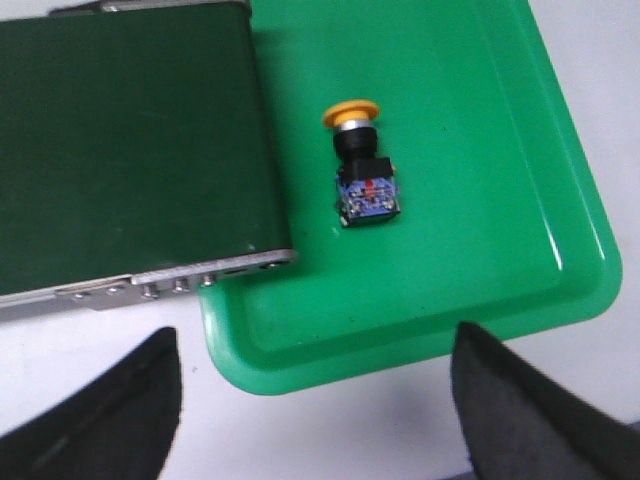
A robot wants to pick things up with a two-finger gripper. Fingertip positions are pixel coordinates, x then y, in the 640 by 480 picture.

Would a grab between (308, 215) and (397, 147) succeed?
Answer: Yes

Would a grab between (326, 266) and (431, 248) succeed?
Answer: No

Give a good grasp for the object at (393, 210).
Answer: [[315, 178], [397, 167]]

